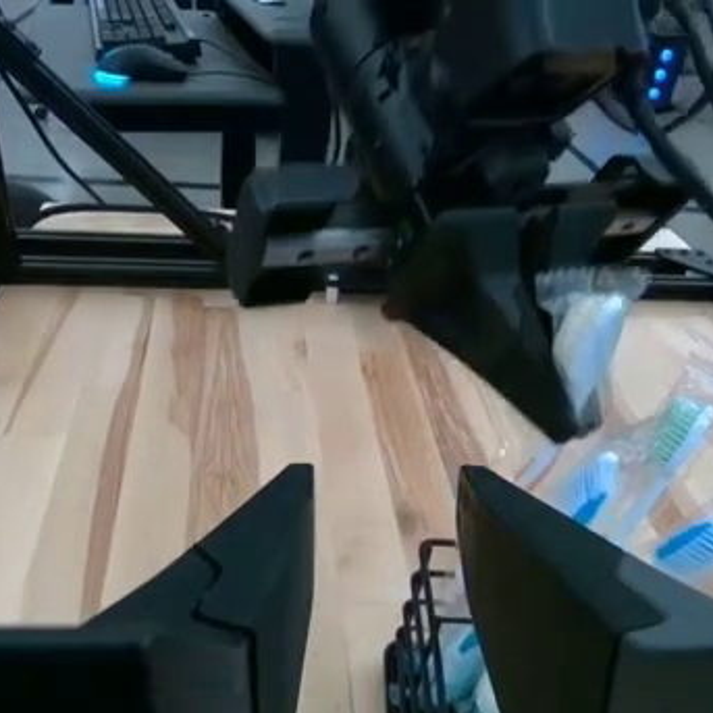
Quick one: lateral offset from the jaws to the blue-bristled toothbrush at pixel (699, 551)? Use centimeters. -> 11.6 cm right
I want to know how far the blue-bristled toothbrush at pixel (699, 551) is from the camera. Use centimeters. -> approximately 22.6 cm
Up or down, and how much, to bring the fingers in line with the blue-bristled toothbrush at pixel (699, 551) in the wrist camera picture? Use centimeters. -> 7.9 cm down
